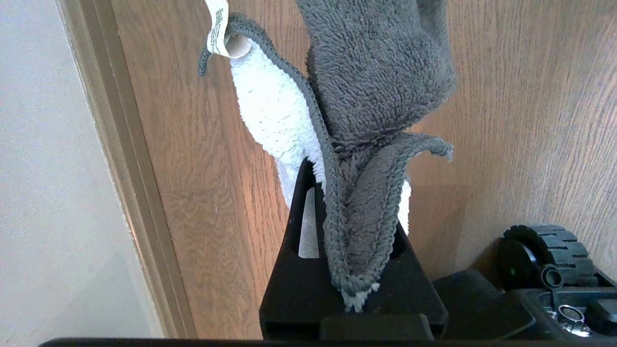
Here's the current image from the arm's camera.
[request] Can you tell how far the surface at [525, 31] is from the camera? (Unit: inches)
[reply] around 15.9 inches
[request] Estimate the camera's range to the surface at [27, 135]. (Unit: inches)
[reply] around 11.6 inches
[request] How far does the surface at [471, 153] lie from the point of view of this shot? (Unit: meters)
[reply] around 0.477 meters
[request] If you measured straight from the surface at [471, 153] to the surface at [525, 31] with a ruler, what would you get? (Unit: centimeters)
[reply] around 17.3 centimeters
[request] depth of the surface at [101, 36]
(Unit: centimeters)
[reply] around 37.8 centimeters
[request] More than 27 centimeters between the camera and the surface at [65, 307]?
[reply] yes
